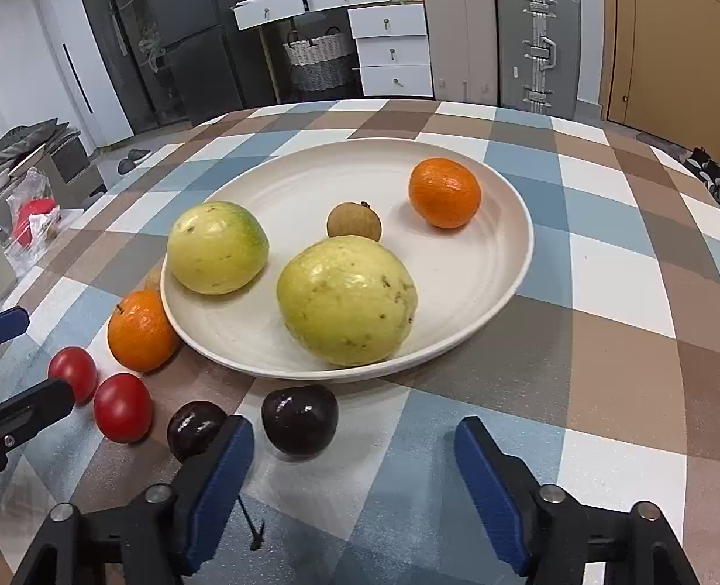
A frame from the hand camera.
(1) Between pixel column 616, row 241 and pixel column 140, row 119, how far is it? Measure in centimetres.
Solution: 361.1
(2) how far pixel column 170, row 254 from pixel column 520, row 438
Measure in centimetres.
Solution: 20.7
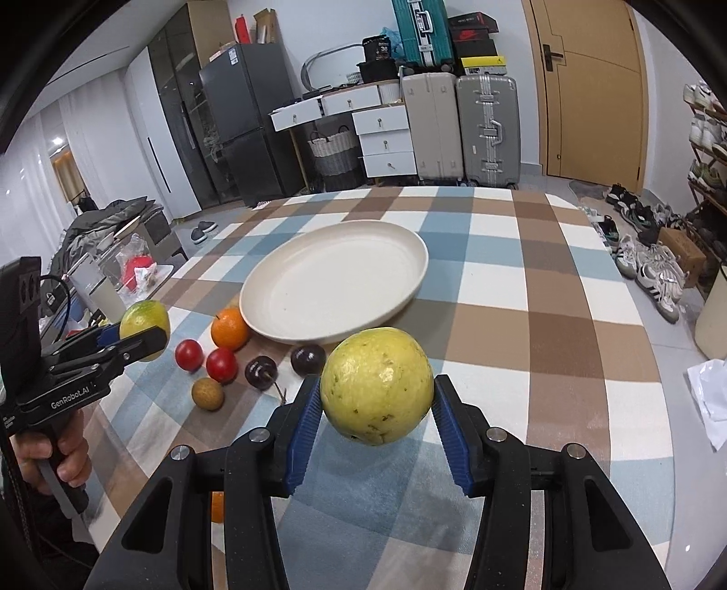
(3) Between pixel column 275, row 313 and pixel column 467, row 427, how far is it? Measure in centimetres.
Solution: 28.4
(4) how far pixel column 413, row 361 from pixel column 193, row 368
Measure in centimetres.
Solution: 28.1
